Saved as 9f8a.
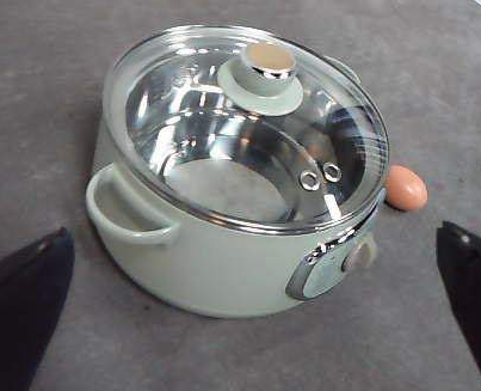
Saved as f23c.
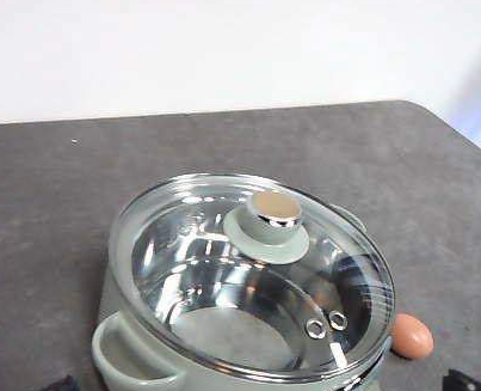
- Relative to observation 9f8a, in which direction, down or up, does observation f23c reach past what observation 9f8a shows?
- Up.
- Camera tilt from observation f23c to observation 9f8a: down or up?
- Down.
